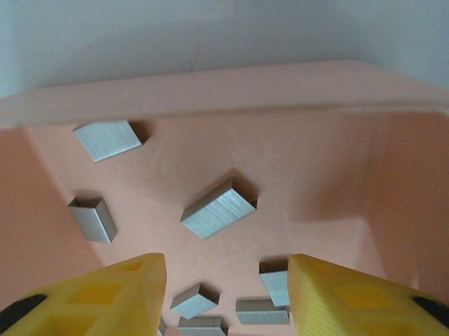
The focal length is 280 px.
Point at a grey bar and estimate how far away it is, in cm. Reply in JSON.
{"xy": [91, 213], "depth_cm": 10.8}
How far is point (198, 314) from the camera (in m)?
0.15
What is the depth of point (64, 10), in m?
0.07
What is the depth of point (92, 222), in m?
0.11
